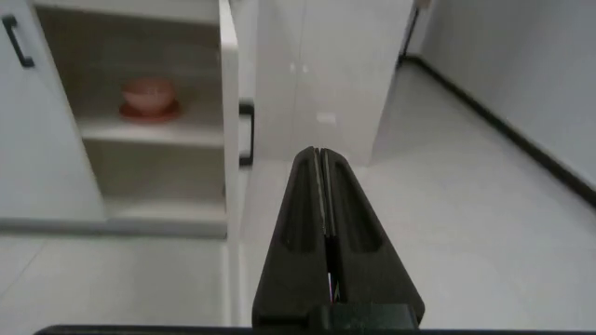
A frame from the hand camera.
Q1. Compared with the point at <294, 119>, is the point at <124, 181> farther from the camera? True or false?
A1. False.

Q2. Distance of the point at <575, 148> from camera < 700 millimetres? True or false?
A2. False.

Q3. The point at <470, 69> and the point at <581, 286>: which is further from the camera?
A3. point at <470, 69>

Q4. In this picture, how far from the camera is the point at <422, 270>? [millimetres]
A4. 1017

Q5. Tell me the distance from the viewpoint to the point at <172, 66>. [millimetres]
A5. 1144

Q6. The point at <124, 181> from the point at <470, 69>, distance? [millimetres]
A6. 2616

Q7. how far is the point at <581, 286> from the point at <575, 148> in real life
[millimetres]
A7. 942

